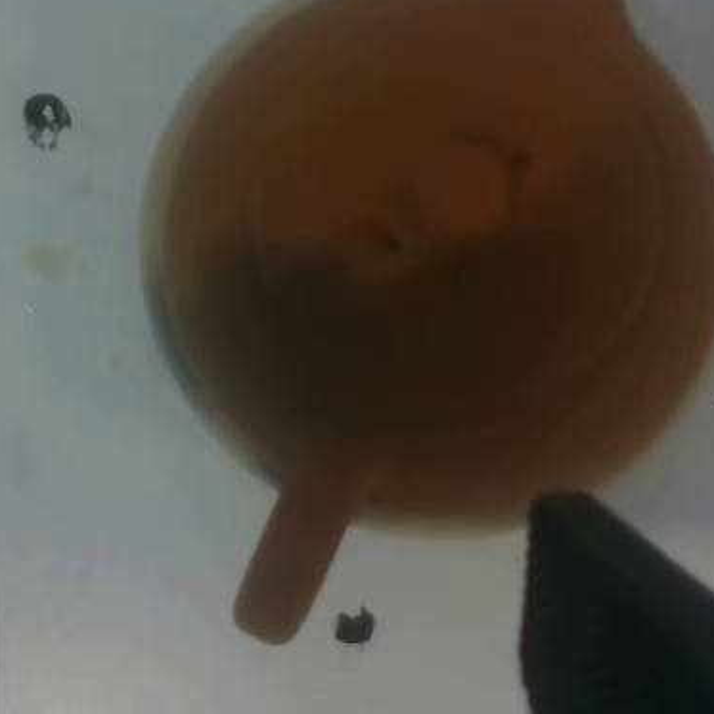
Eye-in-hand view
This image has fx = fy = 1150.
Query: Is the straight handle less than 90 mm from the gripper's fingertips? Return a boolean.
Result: true
